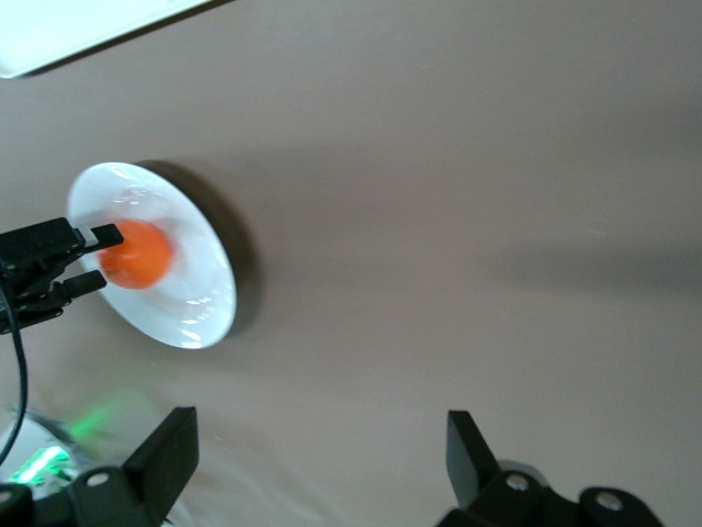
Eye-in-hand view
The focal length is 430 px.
How far should the hand move laterally to line up with the plate near column 187, row 302? Measure in millimetres. Count left as positive.
181
Along the line the hand is pointing, how far ahead of the fingertips does the plate near column 187, row 302 lie? Measure in millimetres.
334
